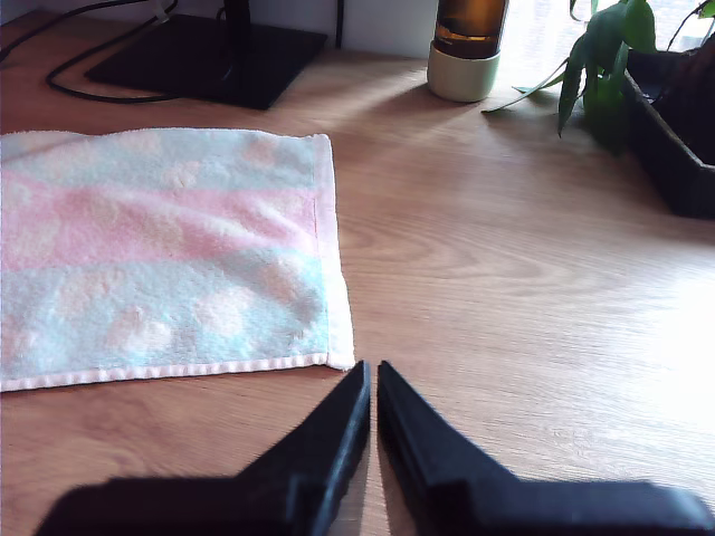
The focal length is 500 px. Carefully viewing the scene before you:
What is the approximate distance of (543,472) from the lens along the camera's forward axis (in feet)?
0.68

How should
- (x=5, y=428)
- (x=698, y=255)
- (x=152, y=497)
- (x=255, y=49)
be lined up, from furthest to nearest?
(x=255, y=49)
(x=698, y=255)
(x=5, y=428)
(x=152, y=497)

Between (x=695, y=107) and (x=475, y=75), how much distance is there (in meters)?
0.17

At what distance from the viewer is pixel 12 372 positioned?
0.700 feet

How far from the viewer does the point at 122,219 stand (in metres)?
0.28

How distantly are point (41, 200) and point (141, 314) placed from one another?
0.351 ft

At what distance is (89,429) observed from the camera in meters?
0.20

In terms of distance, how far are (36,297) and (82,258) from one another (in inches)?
1.17

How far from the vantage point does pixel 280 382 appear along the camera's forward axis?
225 millimetres

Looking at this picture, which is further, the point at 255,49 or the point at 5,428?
the point at 255,49

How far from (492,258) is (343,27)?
0.36 metres

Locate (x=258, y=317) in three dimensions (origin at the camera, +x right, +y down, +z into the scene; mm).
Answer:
(-52, 23, 247)

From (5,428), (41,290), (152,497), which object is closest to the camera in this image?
(152,497)

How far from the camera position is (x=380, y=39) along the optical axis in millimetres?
532

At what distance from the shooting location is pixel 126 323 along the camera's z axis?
0.24 m

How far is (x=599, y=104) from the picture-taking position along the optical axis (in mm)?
403

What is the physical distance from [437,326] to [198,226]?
145mm

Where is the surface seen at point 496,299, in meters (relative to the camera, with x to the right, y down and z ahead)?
(0.071, 0.016, 0.272)

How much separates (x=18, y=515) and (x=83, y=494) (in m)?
0.16

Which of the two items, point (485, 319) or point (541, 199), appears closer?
point (485, 319)

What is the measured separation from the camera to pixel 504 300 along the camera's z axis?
27.2 cm

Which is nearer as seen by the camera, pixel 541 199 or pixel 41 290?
pixel 41 290

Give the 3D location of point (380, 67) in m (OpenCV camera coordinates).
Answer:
(0.014, -0.185, 0.461)
